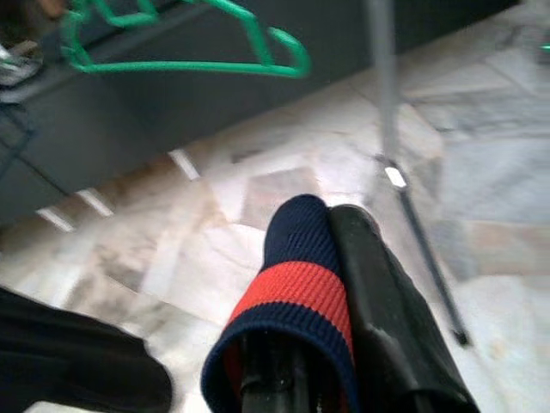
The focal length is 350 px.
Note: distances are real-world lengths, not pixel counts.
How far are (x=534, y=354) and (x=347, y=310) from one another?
2.652 feet

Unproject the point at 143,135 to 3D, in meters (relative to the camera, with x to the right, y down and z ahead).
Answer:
(-0.400, -0.205, 1.061)

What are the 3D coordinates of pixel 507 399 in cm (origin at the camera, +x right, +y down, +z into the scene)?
(42.0, 35.4, 63.4)

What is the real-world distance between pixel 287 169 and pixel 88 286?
78.2 centimetres

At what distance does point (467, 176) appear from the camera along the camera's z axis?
0.94 meters

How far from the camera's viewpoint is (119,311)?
1068mm

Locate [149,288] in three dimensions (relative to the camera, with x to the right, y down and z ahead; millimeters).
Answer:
(-386, 264, 1081)

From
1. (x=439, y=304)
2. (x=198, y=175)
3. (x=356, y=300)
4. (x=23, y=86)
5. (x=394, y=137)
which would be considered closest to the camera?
(x=356, y=300)

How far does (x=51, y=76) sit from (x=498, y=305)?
1229 mm

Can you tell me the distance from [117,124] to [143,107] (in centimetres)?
9.7

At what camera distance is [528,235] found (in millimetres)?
810

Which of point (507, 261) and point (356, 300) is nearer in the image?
point (356, 300)

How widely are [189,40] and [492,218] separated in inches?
34.69

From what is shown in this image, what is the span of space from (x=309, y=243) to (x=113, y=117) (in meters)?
1.08

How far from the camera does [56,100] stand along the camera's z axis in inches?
37.07

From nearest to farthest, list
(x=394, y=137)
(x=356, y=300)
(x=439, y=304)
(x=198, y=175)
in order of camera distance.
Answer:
1. (x=356, y=300)
2. (x=394, y=137)
3. (x=439, y=304)
4. (x=198, y=175)

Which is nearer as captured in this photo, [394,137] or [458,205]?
[394,137]

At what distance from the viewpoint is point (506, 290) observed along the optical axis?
75.1 centimetres

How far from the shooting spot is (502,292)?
0.75 meters

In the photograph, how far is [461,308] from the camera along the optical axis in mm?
756

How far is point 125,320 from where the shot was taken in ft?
3.40

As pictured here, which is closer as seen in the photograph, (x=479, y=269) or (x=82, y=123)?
(x=479, y=269)

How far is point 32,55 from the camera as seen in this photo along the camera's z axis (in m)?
1.10
